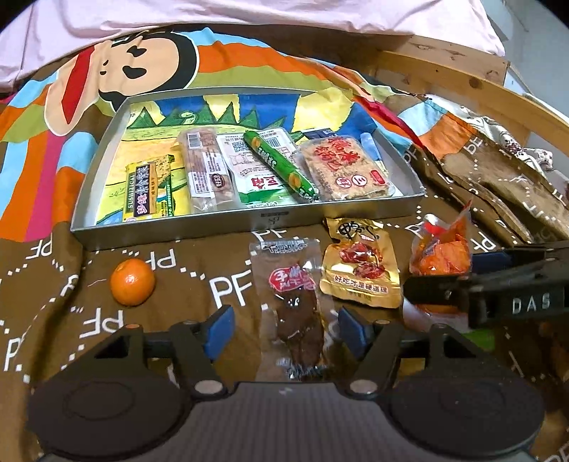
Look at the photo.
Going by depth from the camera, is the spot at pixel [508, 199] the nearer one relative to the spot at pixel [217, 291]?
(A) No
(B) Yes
A
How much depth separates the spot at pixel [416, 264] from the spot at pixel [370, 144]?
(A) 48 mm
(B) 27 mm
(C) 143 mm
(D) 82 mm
C
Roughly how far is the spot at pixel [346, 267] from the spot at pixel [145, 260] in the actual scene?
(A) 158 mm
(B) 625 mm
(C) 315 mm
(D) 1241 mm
A
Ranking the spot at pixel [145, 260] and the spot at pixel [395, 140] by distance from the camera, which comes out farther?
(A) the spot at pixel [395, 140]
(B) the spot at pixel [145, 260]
A
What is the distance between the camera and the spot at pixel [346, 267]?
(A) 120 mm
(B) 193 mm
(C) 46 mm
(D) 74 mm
B
